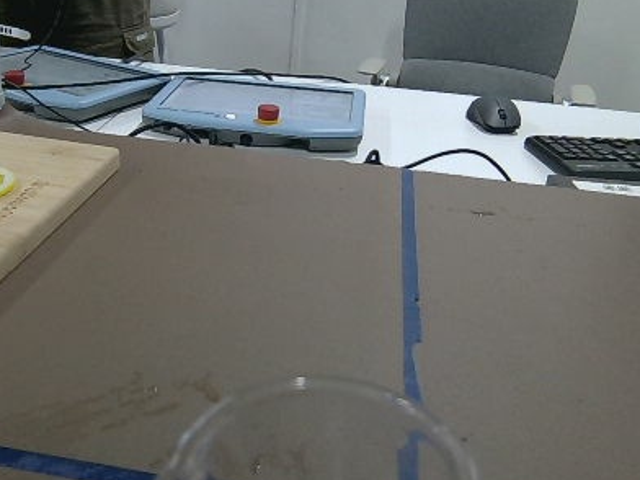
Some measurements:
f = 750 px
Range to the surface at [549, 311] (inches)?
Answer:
~18 inches.
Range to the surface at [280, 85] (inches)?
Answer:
~45 inches.
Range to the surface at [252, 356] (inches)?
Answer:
~15 inches.
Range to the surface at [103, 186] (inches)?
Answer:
~22 inches.
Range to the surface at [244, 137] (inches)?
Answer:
~38 inches.
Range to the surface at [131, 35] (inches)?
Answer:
~64 inches.
